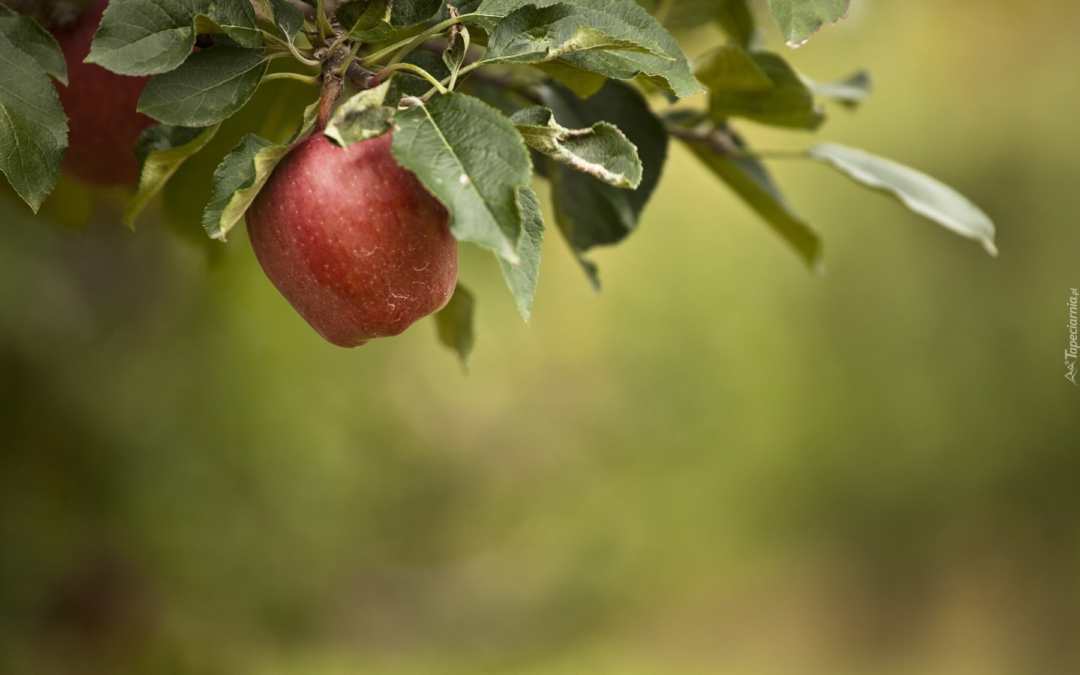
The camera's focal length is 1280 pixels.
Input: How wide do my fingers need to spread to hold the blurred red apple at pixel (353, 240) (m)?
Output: 0.065 metres.
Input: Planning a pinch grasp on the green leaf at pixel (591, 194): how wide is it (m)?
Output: 0.046 metres.
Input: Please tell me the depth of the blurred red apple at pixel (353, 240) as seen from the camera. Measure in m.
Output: 0.391 metres.
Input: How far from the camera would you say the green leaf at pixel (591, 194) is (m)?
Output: 0.539 metres.
